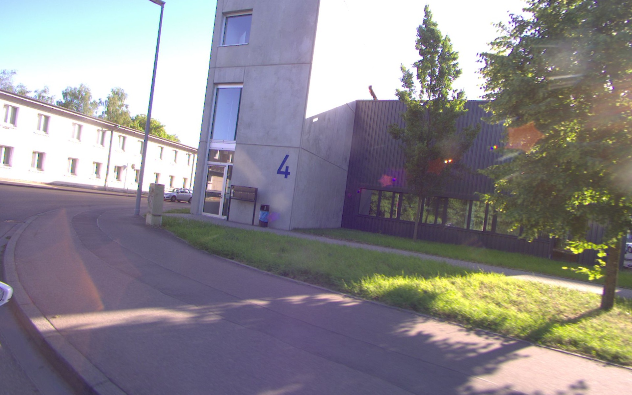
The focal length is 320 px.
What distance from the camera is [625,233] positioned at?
5010mm

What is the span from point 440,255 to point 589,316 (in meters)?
5.90

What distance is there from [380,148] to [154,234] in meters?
13.8

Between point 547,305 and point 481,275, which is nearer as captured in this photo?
point 547,305

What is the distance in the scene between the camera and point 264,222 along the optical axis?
1380 cm

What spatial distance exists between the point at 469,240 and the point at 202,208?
1411 centimetres

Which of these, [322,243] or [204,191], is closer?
[322,243]

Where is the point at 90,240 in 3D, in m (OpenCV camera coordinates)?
(-5.33, 0.77, 7.62)

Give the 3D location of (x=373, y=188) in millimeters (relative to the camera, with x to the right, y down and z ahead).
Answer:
(3353, -1025, 19448)

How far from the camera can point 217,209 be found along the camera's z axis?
17186mm

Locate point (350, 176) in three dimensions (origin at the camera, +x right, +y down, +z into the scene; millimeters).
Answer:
(2045, -1791, 20204)

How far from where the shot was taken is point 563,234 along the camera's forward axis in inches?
238

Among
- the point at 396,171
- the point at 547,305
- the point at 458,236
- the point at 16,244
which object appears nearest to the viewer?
the point at 547,305

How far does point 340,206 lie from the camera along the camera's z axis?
19.6 metres

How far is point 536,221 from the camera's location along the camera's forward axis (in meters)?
5.74

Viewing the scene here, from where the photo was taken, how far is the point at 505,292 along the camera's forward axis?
6.64 metres

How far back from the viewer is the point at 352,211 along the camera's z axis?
20051mm

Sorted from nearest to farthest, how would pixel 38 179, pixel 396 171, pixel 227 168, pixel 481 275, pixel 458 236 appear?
pixel 481 275 < pixel 227 168 < pixel 458 236 < pixel 396 171 < pixel 38 179

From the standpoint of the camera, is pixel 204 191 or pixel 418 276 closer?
pixel 418 276

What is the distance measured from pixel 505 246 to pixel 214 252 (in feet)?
50.7

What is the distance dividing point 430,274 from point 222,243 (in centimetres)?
524

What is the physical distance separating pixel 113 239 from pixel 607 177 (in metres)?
10.5

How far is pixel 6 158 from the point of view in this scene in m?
25.5
